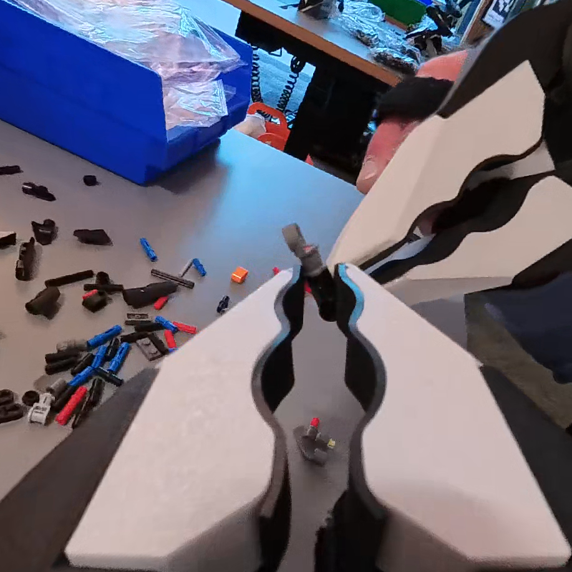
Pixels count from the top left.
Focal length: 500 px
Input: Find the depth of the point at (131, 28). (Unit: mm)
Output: approximately 447 mm
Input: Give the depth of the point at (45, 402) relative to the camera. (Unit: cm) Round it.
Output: approximately 26 cm
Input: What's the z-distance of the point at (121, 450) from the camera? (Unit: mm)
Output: approximately 78 mm
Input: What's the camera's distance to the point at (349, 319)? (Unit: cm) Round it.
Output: approximately 12 cm
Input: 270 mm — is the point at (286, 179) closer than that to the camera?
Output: nope
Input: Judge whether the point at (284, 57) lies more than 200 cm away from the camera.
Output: yep
